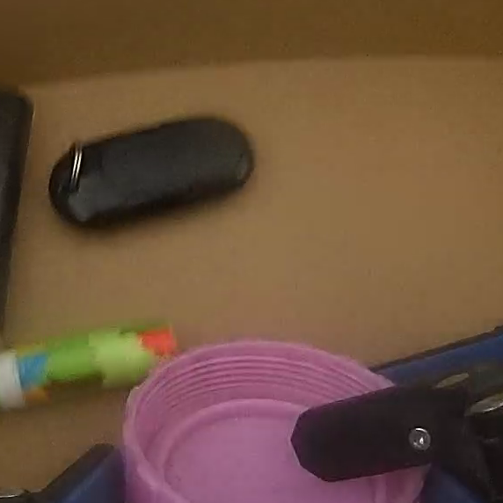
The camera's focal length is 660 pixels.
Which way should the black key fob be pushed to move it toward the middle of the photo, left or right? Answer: right
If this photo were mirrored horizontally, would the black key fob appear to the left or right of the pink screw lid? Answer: right
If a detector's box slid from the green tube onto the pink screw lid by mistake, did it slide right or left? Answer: right
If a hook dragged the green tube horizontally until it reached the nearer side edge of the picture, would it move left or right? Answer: left
